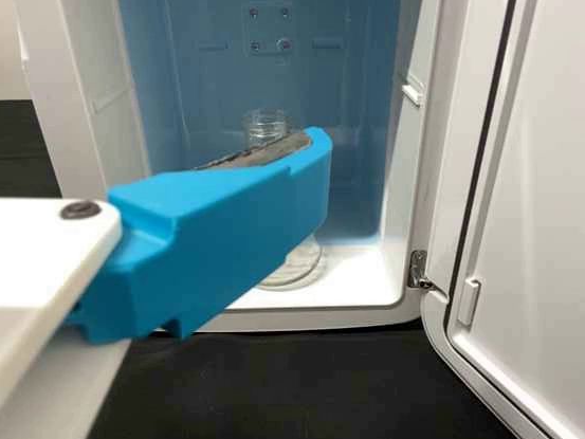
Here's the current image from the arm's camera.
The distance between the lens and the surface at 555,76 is 207mm.
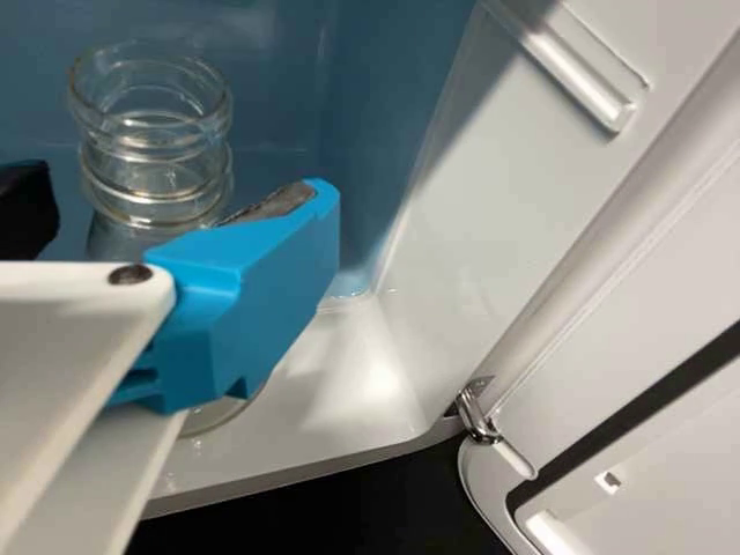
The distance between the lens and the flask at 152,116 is 112mm.
